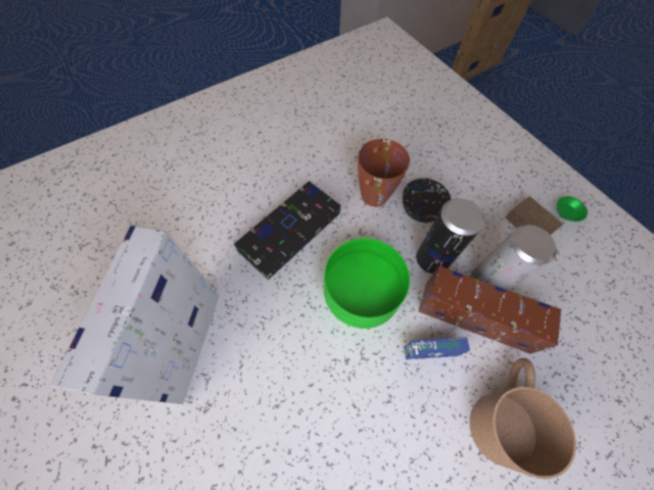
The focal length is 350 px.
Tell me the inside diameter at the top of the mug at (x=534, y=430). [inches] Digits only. 3.2
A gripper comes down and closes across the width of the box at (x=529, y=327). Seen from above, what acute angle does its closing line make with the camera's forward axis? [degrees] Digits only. 22
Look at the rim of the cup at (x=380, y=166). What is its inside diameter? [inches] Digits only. 3.0
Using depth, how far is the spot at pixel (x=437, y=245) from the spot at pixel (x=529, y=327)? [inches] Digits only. 5.9
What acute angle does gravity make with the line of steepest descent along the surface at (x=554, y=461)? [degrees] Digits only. 2
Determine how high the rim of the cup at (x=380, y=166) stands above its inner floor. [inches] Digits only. 3.7
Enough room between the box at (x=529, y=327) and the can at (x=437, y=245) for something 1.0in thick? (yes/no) No
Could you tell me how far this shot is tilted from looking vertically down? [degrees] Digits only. 27
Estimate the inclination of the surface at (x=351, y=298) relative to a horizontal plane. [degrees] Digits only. 0
